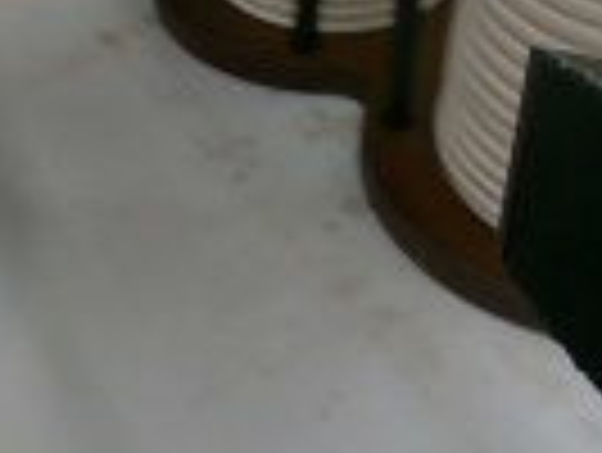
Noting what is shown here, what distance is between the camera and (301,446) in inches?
8.15

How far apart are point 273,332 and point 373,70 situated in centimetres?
8.6

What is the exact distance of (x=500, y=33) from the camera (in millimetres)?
207

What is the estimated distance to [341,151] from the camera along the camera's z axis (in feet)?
0.877

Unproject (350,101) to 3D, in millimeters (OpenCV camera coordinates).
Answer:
(13, -35, 280)

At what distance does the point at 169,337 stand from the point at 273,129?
7.4 centimetres

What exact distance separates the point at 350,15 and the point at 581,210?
7.24 inches

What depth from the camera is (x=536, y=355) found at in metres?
0.227

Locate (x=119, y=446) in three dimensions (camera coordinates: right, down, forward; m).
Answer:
(-0.037, 0.045, 0.203)

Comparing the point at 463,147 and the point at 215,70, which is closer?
the point at 463,147

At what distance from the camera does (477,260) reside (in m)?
0.230

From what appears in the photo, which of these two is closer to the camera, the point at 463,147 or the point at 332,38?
the point at 463,147

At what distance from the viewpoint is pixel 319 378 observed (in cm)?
21.9

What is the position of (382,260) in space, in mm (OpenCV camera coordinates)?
(18, 8, 242)

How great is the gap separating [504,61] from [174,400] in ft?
0.319

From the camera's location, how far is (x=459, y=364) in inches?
8.83

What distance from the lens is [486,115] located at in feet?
0.728

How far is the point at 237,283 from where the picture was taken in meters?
0.235

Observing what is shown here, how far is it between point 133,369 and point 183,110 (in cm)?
8.6

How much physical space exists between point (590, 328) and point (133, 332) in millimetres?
135
